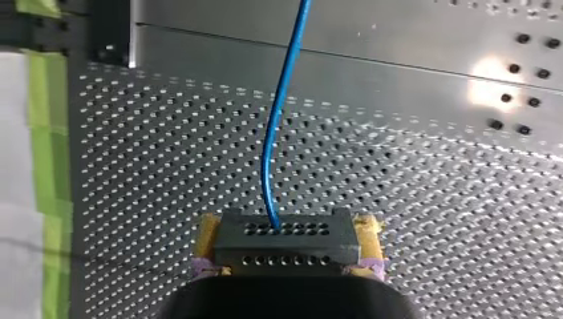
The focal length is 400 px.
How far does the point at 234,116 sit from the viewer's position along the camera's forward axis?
471mm

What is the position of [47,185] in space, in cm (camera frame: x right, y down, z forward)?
(-31.2, 1.9, 53.1)

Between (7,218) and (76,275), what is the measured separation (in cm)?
12.3

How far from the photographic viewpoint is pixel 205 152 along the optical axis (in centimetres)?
49.0

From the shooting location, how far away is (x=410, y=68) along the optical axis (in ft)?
1.421

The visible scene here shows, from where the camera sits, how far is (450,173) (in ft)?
1.518

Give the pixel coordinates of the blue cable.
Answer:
(272, 121)

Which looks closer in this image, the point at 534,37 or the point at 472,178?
the point at 534,37

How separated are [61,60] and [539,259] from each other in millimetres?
616

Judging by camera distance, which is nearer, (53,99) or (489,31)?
(489,31)

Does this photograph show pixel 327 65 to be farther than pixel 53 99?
No

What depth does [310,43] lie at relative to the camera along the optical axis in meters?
0.435

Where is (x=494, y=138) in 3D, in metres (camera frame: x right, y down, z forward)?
(0.234, -0.035, 0.444)

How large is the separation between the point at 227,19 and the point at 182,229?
0.879 ft

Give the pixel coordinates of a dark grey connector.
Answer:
[286, 249]

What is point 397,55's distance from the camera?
42.9 centimetres

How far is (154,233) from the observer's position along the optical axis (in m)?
0.534

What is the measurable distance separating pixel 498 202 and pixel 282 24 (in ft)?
1.047

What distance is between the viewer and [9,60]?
48.2 cm
